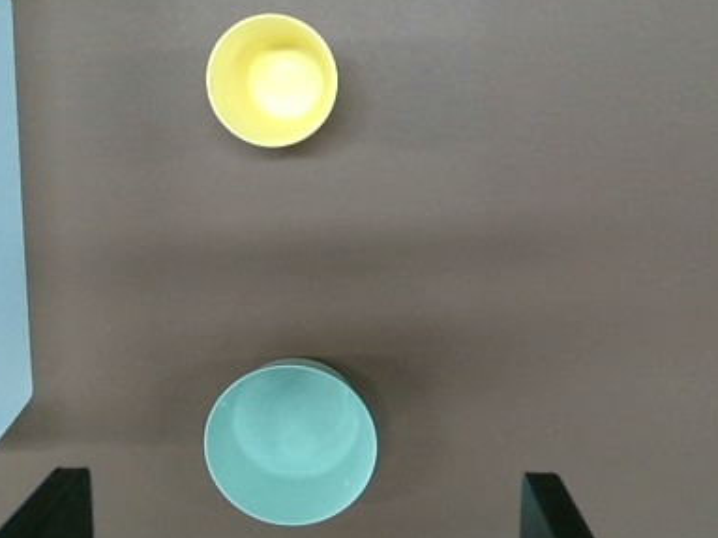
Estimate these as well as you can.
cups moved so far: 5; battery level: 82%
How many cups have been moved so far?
5 cups
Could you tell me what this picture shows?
Seen from above, an empty yellow cup or bowl and an empty turquoise one sit on a plain brownish-grey surface, with a light blue object at the left edge and dark gripper tips at the bottom.
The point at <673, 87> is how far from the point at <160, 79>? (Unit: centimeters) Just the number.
35.8
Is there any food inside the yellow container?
No, the yellow container is empty.
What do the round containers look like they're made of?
They seem to be made of smooth plastic.
